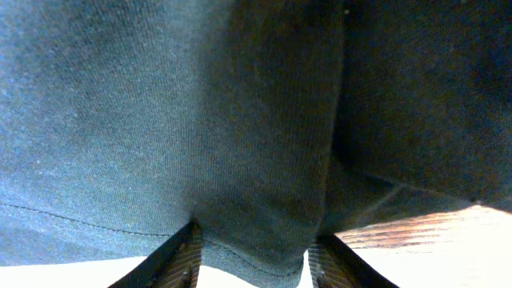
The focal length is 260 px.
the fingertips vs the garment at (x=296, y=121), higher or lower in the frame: lower
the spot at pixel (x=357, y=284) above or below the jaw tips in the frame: below
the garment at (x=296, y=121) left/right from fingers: right 0.5 inches
